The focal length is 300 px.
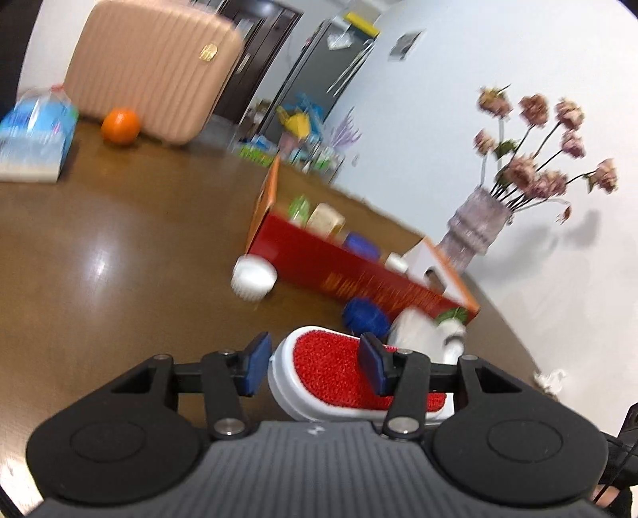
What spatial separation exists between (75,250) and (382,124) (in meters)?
1.954

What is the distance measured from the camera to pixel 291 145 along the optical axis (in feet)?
8.117

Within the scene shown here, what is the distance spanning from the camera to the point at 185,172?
0.400 m

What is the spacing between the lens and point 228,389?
7.6 centimetres

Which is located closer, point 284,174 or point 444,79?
point 284,174

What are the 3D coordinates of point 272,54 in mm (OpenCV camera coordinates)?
(-682, -3198, 3625)

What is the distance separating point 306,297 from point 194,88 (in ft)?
1.245

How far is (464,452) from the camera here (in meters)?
0.047

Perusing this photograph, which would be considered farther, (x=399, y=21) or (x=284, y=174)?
(x=399, y=21)

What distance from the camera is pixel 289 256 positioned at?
0.300 m

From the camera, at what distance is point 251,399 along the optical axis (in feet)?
0.607

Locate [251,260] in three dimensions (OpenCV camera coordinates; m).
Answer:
(-0.064, -0.005, 0.286)

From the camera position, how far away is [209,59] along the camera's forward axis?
14.41 inches

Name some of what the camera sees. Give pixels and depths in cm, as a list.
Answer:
- red cardboard box [359, 271]: 31.7 cm
- white cap [253, 277]: 27.1 cm

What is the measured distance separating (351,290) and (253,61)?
4661mm

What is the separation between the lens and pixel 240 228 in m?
0.358

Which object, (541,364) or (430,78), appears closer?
(541,364)
